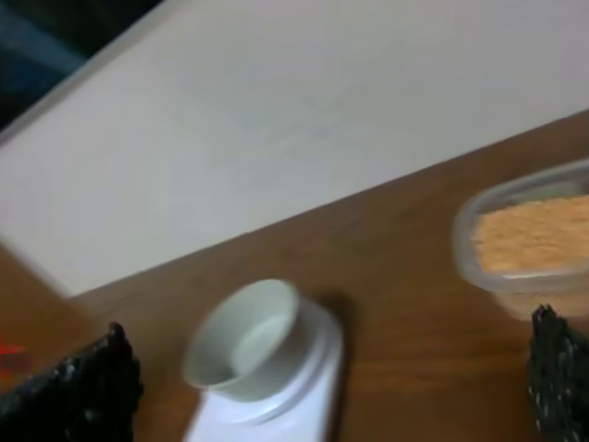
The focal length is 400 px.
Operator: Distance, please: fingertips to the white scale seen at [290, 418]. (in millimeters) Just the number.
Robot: 277
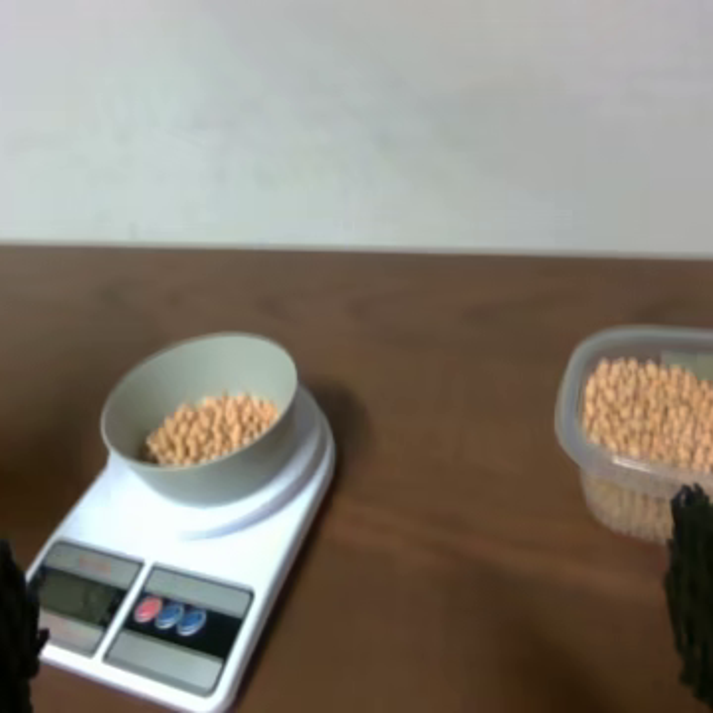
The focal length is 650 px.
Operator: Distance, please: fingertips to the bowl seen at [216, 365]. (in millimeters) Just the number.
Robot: 344
